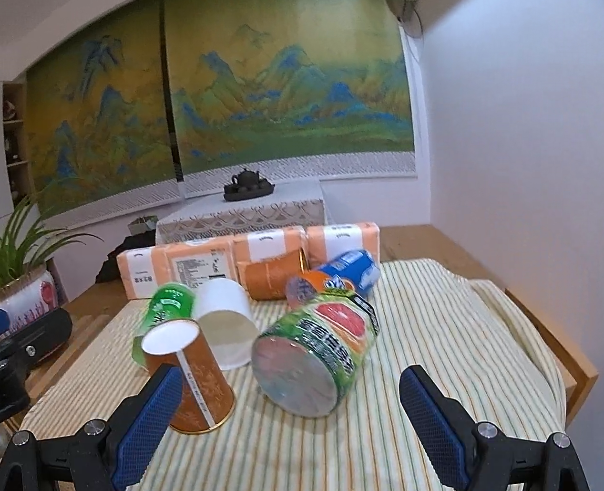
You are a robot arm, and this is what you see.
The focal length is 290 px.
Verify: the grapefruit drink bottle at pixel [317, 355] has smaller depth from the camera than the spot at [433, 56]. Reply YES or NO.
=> YES.
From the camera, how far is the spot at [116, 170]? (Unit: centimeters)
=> 171.2 centimeters.
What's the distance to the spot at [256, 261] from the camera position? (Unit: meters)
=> 0.450 meters.
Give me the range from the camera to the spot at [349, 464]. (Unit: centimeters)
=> 16.8 centimeters.
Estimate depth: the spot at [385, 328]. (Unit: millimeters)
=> 331 millimeters.
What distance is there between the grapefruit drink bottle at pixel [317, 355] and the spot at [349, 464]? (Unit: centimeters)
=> 9.0 centimeters.
